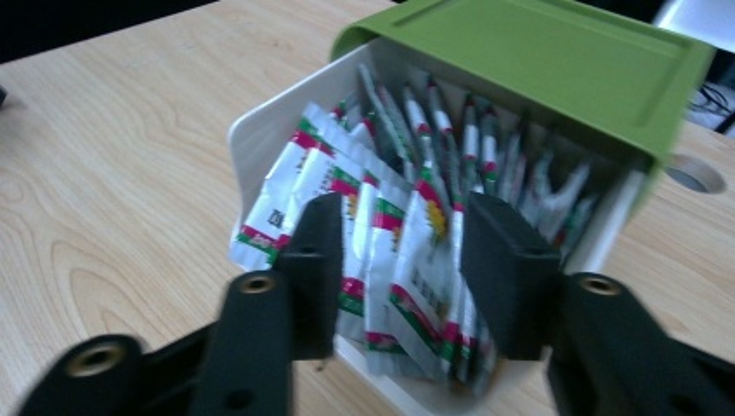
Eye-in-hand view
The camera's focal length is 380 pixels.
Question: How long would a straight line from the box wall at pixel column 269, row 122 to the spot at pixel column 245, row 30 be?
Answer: 34.3 centimetres

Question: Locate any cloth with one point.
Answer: I can't see the cloth here.

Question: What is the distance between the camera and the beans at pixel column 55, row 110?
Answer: No beans in view, so I can't say.

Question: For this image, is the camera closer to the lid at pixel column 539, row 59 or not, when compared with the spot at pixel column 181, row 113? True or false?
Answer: True

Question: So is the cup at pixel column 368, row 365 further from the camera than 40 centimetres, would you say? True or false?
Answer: I can't tell, because I don't see any cup.

